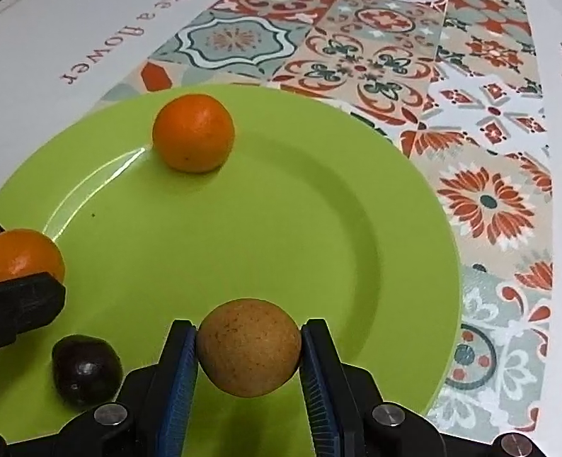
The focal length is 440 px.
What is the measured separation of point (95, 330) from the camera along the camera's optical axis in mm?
169

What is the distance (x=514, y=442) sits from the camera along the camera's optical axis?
0.07 m

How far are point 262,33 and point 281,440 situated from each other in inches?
11.64

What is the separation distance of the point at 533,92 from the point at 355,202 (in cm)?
21.2

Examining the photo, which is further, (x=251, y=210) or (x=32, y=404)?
(x=251, y=210)

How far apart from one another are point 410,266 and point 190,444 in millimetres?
111

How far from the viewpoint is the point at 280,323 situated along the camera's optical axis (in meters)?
0.11

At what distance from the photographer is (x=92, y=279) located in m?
0.18

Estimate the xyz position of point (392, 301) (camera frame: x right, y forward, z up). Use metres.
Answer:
(0.045, 0.170, -0.029)

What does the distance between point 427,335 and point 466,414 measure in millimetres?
40

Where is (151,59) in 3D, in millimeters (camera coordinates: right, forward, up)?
(-97, 301, 128)

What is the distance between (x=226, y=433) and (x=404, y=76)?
260 mm

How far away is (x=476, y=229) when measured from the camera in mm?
211

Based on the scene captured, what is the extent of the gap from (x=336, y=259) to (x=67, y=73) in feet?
0.83

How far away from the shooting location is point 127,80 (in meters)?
0.28

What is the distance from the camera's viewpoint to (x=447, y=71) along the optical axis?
0.984 ft

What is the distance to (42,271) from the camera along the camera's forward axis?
0.13 meters

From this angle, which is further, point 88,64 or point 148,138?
point 88,64

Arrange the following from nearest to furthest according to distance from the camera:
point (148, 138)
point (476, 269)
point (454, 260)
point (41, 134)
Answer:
1. point (454, 260)
2. point (476, 269)
3. point (148, 138)
4. point (41, 134)

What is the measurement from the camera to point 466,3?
38.5 cm

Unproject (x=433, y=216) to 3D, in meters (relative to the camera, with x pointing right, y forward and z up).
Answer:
(0.069, 0.188, 0.005)

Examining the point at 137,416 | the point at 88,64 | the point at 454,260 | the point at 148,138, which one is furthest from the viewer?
the point at 88,64

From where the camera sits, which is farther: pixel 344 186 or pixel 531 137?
pixel 531 137
